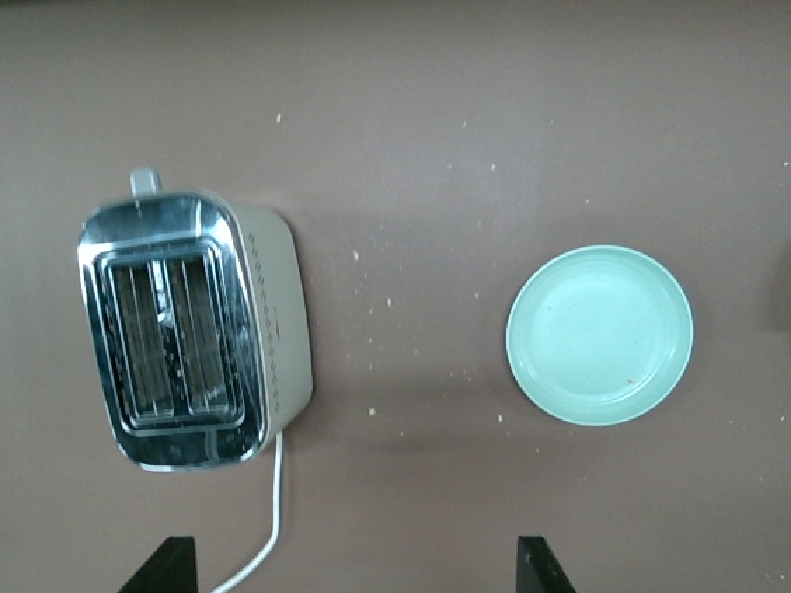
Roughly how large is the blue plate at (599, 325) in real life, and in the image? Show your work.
True span: about 19.8 cm
Edge pixels: (506, 335), (692, 335)
Span in pixels = 692 - 506 = 186 px
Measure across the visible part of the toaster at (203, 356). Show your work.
True span: about 23.9 cm
Edge pixels: (175, 192), (222, 463)
Span in pixels = sqrt((222 - 175)^2 + (463 - 192)^2) = 275 px
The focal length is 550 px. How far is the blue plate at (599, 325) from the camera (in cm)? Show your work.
Depth = focal length * true span / span in pixels = 550 * 19.8 / 186 = 58.5 cm
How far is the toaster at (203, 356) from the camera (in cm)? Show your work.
Depth = focal length * true span / span in pixels = 550 * 23.9 / 275 = 47.8 cm
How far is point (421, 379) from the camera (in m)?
0.643
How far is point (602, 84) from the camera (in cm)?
57.4
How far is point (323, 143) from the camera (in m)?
0.615
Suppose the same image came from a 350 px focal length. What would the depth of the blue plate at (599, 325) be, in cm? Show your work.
Depth = focal length * true span / span in pixels = 350 * 19.8 / 186 = 37.3 cm
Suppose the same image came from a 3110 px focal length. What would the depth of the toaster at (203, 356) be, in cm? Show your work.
Depth = focal length * true span / span in pixels = 3110 * 23.9 / 275 = 270.3 cm
